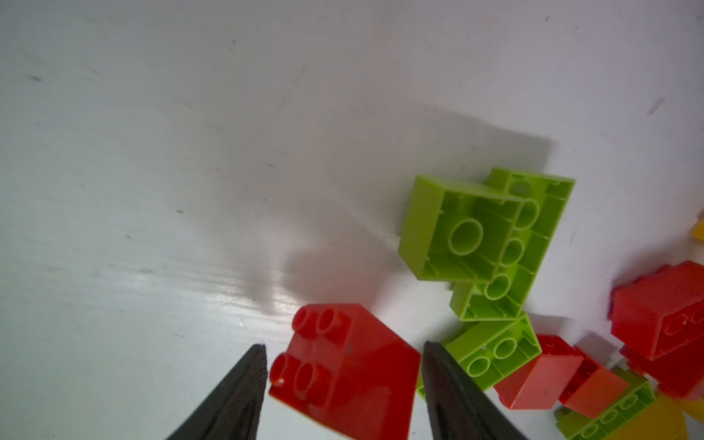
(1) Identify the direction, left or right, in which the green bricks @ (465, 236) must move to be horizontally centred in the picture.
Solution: left
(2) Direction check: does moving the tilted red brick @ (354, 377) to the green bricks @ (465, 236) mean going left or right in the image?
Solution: right
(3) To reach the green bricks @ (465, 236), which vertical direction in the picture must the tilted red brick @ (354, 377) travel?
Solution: up
